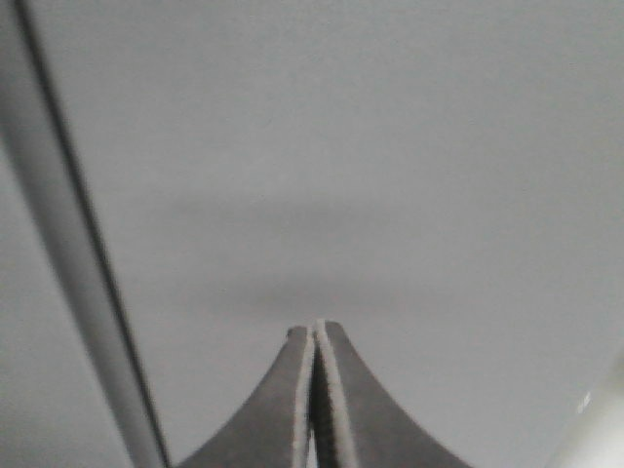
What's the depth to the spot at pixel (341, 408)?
3.0 in

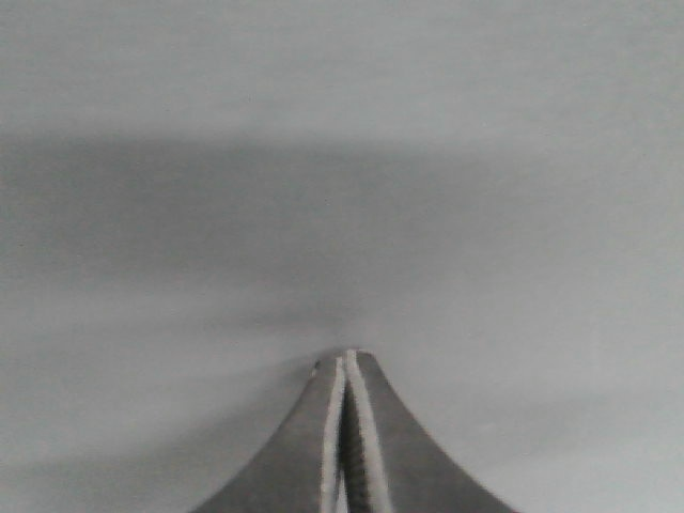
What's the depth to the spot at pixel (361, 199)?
4.5 in

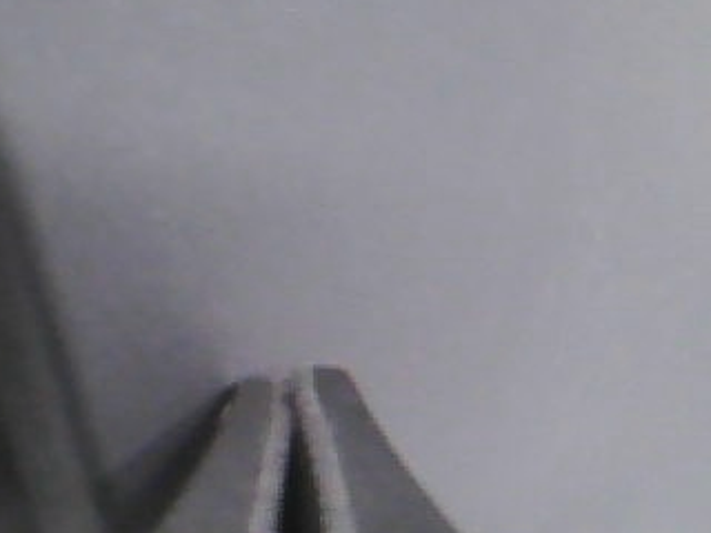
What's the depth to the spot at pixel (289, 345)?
4.7 in

